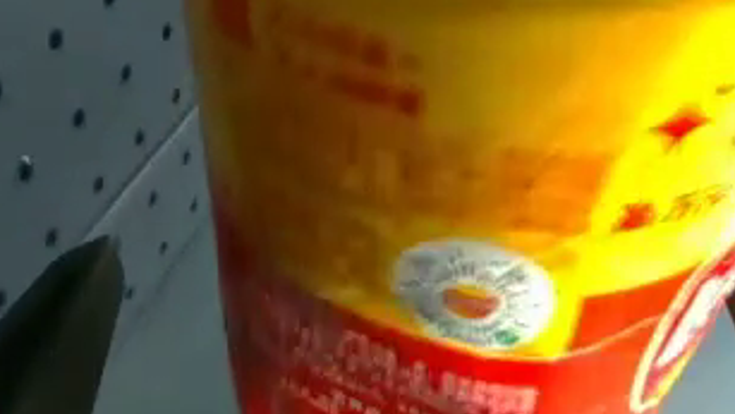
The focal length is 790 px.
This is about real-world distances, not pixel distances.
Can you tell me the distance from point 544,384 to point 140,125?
0.754 feet

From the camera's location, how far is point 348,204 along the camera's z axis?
0.074 m

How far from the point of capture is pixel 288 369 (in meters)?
0.095

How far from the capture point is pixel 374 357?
86 mm

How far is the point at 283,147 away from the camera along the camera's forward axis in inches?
2.92

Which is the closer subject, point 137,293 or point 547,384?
point 547,384

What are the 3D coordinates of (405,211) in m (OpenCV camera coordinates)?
(0.003, 0.001, 0.072)

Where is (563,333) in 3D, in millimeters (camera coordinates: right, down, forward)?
(20, 13, 79)

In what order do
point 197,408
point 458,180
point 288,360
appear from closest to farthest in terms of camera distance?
point 458,180, point 288,360, point 197,408

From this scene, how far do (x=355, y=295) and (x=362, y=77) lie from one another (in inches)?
1.00

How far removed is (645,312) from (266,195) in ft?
0.131

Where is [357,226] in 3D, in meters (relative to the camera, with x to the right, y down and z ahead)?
(-0.001, 0.002, 0.075)

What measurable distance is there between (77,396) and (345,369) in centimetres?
4.1

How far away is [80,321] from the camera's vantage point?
0.348 feet

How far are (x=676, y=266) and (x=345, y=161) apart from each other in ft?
0.110

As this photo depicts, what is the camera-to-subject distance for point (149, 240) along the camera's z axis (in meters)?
0.295

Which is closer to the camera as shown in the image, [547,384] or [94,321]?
[547,384]

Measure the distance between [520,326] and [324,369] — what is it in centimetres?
2.5

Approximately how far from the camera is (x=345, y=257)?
0.078 m

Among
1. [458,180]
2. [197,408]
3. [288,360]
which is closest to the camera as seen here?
[458,180]

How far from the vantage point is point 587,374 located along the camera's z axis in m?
0.084

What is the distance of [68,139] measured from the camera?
0.246 m
